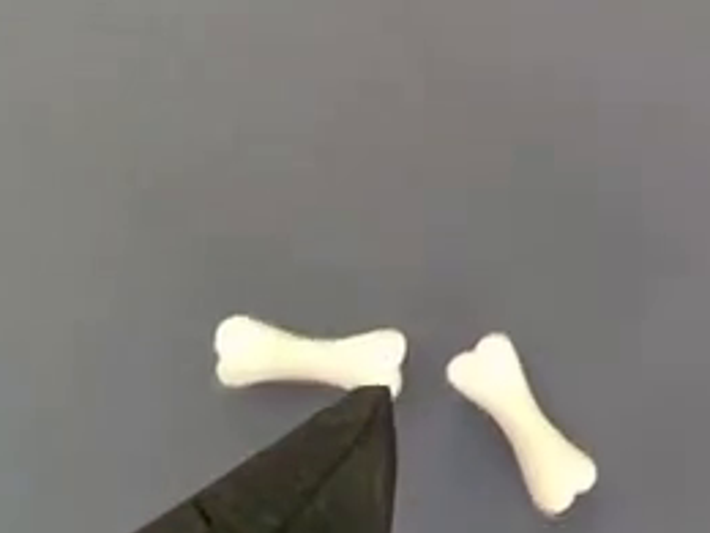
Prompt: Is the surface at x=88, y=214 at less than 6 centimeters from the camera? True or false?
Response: False

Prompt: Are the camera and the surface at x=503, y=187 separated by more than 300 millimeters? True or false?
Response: False

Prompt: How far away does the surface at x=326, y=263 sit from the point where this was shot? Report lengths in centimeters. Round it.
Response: 12

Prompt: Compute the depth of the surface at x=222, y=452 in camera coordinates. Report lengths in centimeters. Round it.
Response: 13

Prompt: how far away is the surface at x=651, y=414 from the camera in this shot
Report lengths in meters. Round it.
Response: 0.12

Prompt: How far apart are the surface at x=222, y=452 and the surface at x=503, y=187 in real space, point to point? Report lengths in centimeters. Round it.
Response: 5

